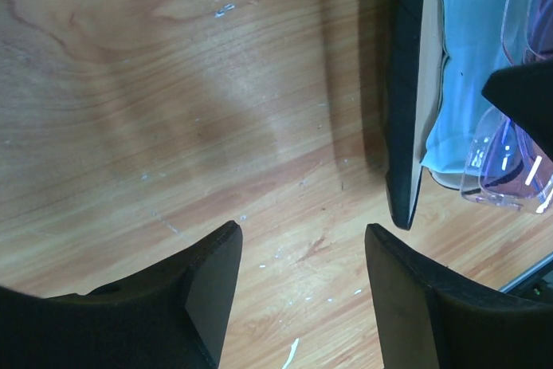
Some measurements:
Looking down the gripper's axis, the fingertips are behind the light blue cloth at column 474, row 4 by 0.111 m.
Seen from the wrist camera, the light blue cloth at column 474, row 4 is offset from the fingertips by 0.091 m to the right.
